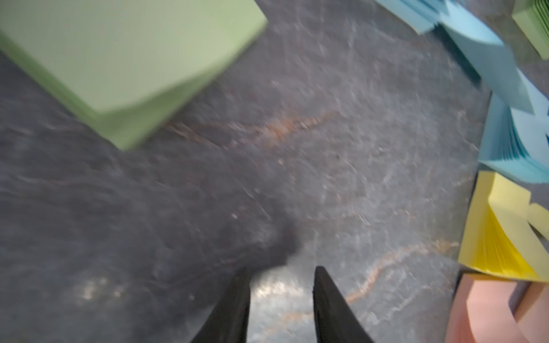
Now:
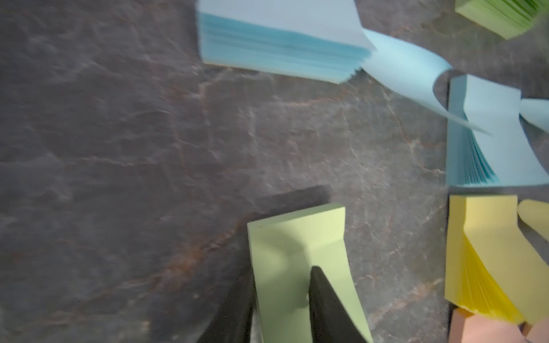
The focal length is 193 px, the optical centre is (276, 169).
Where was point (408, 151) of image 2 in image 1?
[456, 118]
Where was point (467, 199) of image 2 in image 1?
[496, 174]
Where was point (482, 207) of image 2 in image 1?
[505, 188]
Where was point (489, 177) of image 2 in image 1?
[522, 154]
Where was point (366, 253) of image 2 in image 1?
[408, 191]
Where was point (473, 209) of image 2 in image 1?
[498, 185]
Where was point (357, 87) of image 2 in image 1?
[431, 45]
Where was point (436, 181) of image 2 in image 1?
[470, 154]
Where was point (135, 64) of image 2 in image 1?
out of view
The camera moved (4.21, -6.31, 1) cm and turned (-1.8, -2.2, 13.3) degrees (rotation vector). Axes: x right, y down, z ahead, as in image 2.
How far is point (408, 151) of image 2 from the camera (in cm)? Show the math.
Same point in image 1: (456, 118)
Lens distortion: small
With the camera's turn undone = (456, 118) rotated by (1.8, 2.2, -13.3) degrees = (454, 66)
Parallax in y = 66 - 151 = -85 px
Pixels from centre = 66 - 169 = -103 px
Depth = (focal length * move down - pixels from centre * move ahead) / parallax = (193 * (-6.31) - (-103) * 1) / (-85) = (-1217.83 - (-103)) / (-85) = -1114.83 / (-85) = 13.1 cm
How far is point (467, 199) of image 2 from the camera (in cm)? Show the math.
Same point in image 1: (496, 174)
Lens distortion: small
With the camera's turn undone = (496, 174) rotated by (1.8, 2.2, -13.3) degrees = (509, 114)
Parallax in y = 114 - 199 = -85 px
Pixels from centre = 114 - 169 = -55 px
Depth = (focal length * move down - pixels from centre * move ahead) / parallax = (193 * (-6.31) - (-55) * 1) / (-85) = (-1217.83 - (-55)) / (-85) = -1162.83 / (-85) = 13.7 cm
